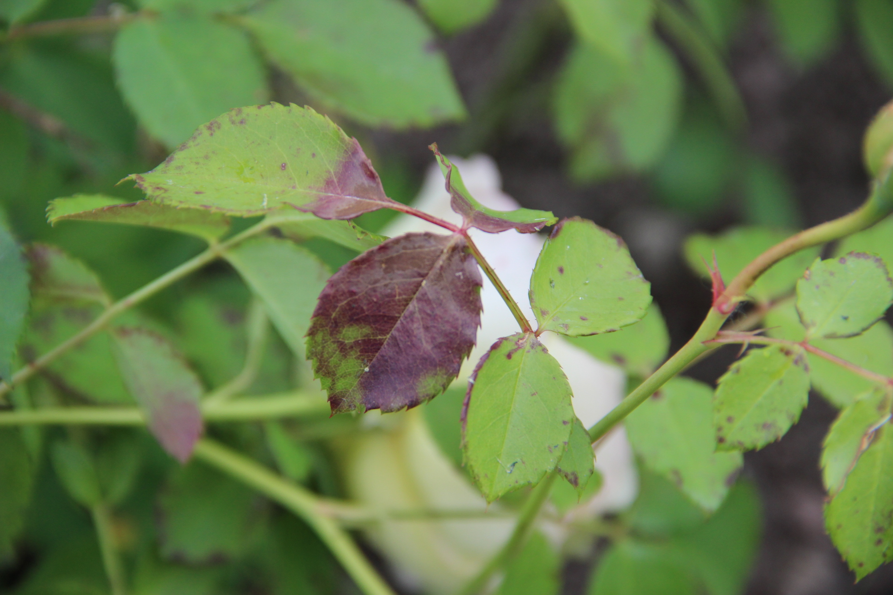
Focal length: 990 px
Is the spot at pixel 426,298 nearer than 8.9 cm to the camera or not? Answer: No
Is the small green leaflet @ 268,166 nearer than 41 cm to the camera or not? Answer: Yes
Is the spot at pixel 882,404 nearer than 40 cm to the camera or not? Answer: Yes
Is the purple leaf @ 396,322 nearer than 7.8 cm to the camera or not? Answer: No
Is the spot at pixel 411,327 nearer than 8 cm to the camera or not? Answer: No
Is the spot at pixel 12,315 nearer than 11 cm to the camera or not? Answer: No
